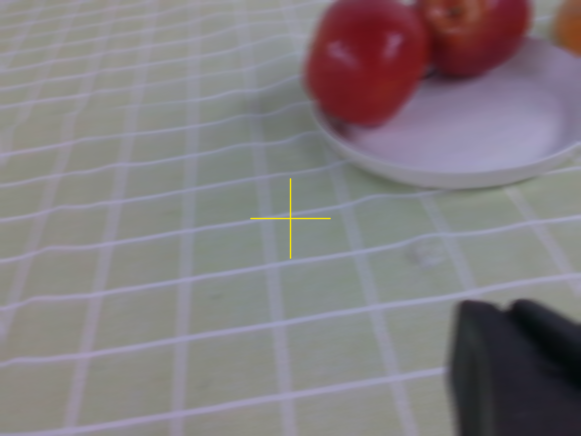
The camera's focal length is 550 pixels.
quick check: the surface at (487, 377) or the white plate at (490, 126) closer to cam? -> The surface at (487, 377).
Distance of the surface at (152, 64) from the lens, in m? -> 0.518 meters.
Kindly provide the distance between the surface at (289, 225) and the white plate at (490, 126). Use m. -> 0.157 meters.
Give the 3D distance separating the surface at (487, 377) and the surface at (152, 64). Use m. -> 0.496 meters.
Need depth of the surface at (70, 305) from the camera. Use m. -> 0.303 meters.
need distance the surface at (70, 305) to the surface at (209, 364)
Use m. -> 0.093 meters.
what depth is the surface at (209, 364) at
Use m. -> 0.263 meters.
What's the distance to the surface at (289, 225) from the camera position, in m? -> 0.328 meters.
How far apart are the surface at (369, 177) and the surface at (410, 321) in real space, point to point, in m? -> 0.115 meters.
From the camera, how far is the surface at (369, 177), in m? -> 0.351 meters.
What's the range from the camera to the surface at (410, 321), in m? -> 0.266 meters.
